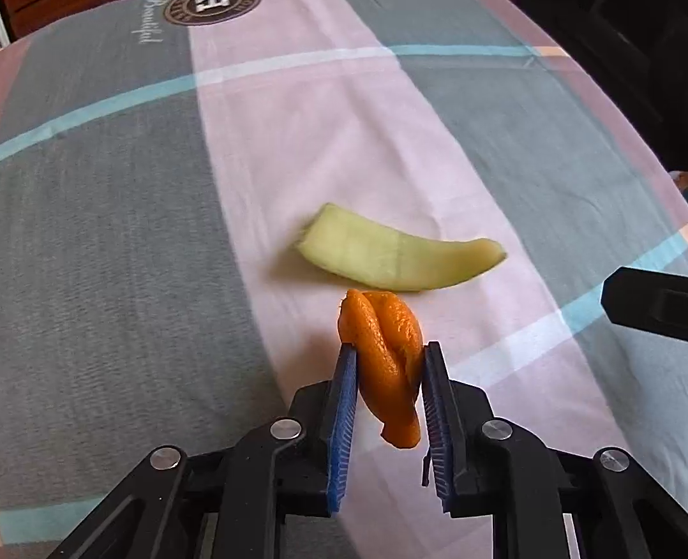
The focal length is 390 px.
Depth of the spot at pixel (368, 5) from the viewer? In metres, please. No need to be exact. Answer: 0.27m
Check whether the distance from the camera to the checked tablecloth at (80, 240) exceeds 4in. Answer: Yes
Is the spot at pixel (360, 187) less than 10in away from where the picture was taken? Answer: Yes
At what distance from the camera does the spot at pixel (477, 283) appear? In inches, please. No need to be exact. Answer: 7in
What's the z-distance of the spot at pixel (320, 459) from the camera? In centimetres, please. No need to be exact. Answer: 7cm
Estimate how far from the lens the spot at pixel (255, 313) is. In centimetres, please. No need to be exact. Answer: 15cm
